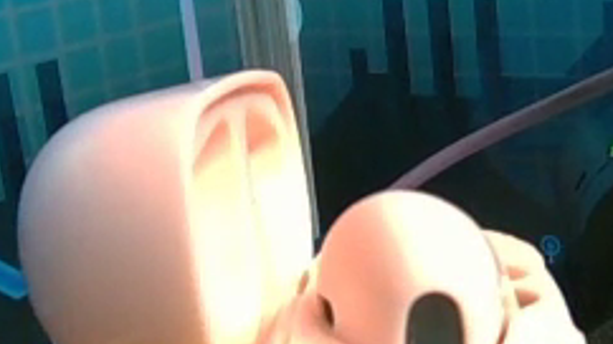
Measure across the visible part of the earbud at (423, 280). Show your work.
Actual size ≈ 1.3 cm
Endpoints: (317, 280), (500, 280)
Apparent size = 500 − 317 = 183 px
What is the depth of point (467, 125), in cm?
83.4
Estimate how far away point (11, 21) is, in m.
0.676
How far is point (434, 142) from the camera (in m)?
0.855
